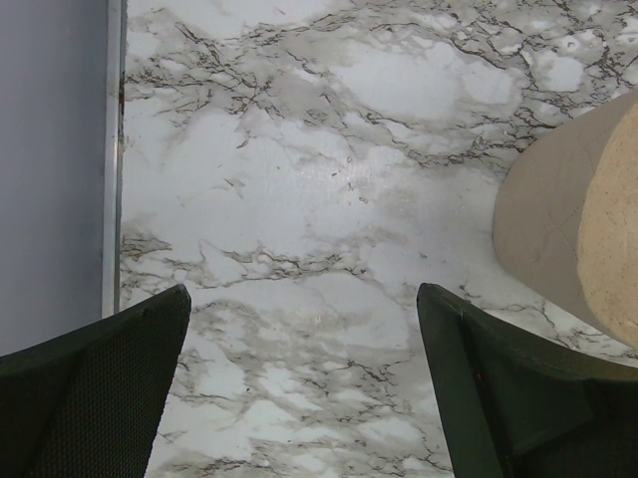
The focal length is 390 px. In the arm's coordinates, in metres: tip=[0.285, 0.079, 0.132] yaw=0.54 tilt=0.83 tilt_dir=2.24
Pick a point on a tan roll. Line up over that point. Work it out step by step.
Tan roll: pixel (565, 214)
Where the gripper would land: (335, 261)
Error right in the image ≈ 0.102 m
Error up in the image ≈ 0.031 m
Image right, in the arm's axes = (cos(yaw), sin(yaw)) = (cos(0.54), sin(0.54)) = (0.858, 0.514)
Image up, in the arm's axes = (-sin(yaw), cos(yaw)) = (-0.514, 0.858)
Move = error right * image right + error up * image up = 0.102 * (0.858, 0.514) + 0.031 * (-0.514, 0.858) = (0.072, 0.079) m
Goal = tip + move = (0.285, 0.079) + (0.072, 0.079) = (0.357, 0.158) m
Length of the move = sqrt(0.072^2 + 0.079^2) = 0.107 m
Already lined up (within 0.02 m)? 0.107 >= 0.02, so no
